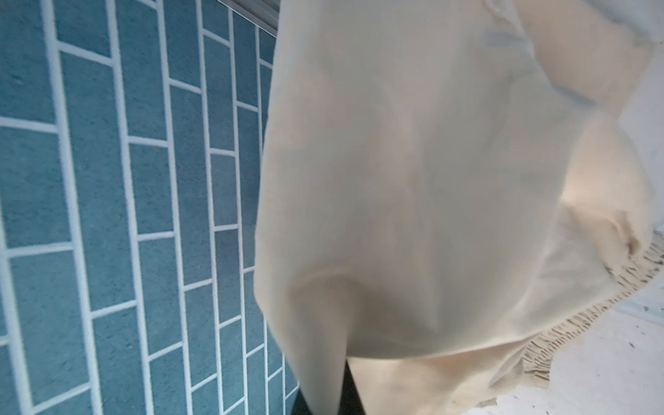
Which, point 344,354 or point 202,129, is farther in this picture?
point 202,129

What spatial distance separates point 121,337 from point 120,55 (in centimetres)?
26.0

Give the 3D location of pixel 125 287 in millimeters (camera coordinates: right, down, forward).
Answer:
(-212, 76, 239)

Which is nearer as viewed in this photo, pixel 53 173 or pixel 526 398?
pixel 53 173

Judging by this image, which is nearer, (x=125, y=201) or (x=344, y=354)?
(x=344, y=354)

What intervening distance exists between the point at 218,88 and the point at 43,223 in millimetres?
216

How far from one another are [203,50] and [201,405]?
421 millimetres

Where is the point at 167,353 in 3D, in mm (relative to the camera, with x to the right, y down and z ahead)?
(-193, 159, 271)

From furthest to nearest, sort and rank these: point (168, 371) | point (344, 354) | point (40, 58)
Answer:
point (168, 371)
point (40, 58)
point (344, 354)

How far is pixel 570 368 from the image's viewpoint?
0.682ft

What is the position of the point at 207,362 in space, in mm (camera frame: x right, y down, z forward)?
(-167, 194, 311)

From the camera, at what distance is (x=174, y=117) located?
0.899 ft

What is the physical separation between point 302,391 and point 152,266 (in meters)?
0.266

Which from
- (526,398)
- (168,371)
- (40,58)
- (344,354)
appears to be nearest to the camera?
(344,354)

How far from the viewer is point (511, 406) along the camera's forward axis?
0.231 metres

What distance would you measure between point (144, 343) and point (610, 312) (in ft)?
1.419

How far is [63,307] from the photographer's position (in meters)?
0.203

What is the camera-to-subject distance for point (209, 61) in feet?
1.000

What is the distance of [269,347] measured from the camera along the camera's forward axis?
0.397 meters

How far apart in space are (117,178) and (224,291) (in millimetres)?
176

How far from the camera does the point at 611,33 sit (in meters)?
0.137

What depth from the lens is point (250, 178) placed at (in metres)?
0.358

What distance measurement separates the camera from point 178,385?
28.2cm
